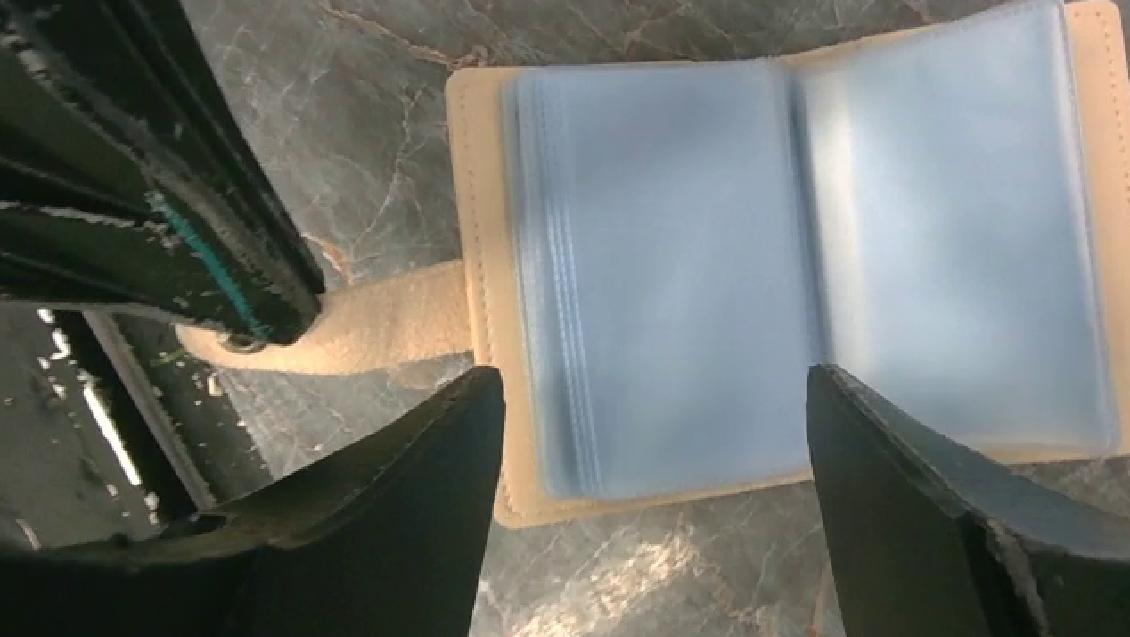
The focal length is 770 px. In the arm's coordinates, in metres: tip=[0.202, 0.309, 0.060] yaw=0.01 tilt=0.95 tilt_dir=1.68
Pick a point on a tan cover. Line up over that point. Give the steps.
Tan cover: pixel (473, 93)
Going straight down, the gripper lands at: (670, 374)
Gap right in the picture ≈ -0.042 m
Gap up in the picture ≈ 0.061 m
Picture right, in the arm's axes = (cos(yaw), sin(yaw)) = (cos(0.01), sin(0.01)) = (1.000, 0.010)
Picture up, in the arm's axes = (-sin(yaw), cos(yaw)) = (-0.010, 1.000)
Move = gap right * picture right + gap up * picture up = -0.042 * (1.000, 0.010) + 0.061 * (-0.010, 1.000) = (-0.043, 0.061) m
Target = tip + move = (0.202, 0.309) + (-0.043, 0.061) = (0.159, 0.370) m
Distance to move = sqrt((-0.043)^2 + 0.061^2) = 0.075 m
Lined up already (within 0.02 m)? 0.075 >= 0.02, so no
